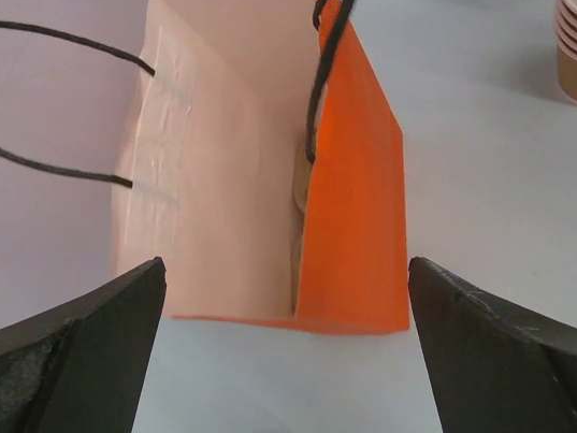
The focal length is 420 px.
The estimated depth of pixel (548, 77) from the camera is 404 millimeters.
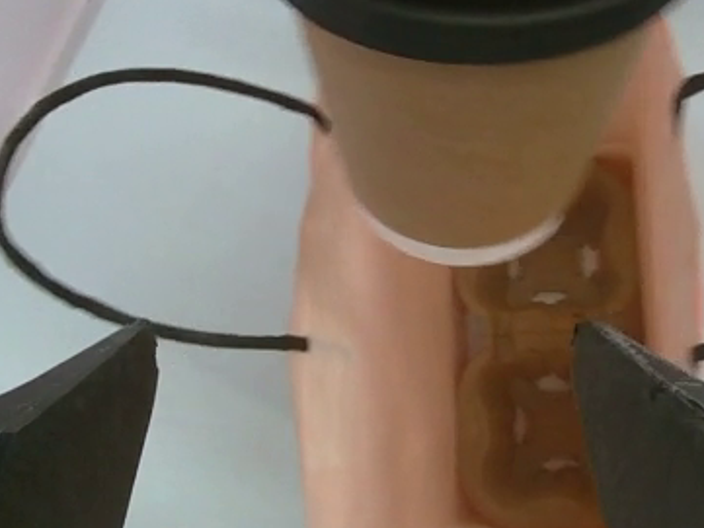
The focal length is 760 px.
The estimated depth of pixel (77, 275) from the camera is 602 millimeters.
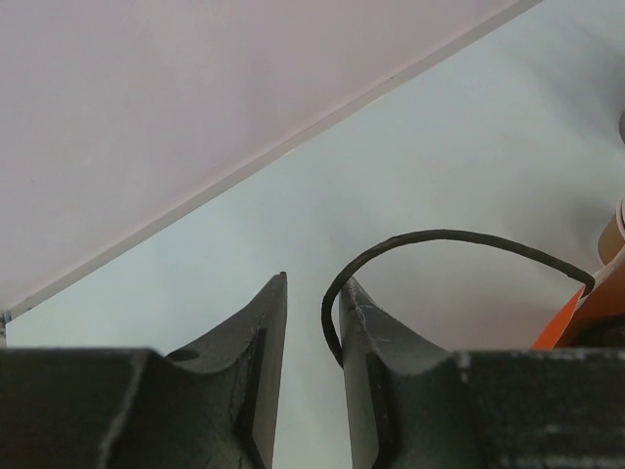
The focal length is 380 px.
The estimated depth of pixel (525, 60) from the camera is 501 millimeters.
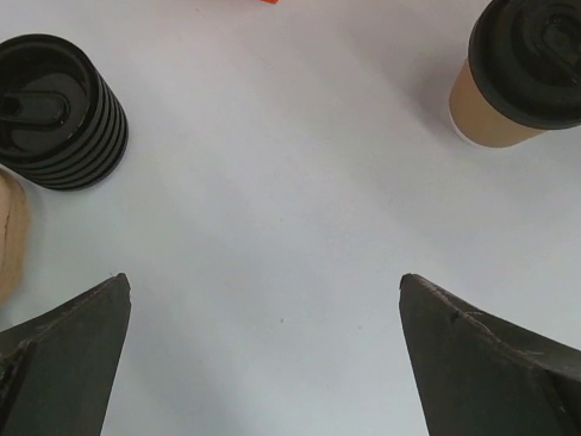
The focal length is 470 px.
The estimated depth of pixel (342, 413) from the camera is 322 millimeters.
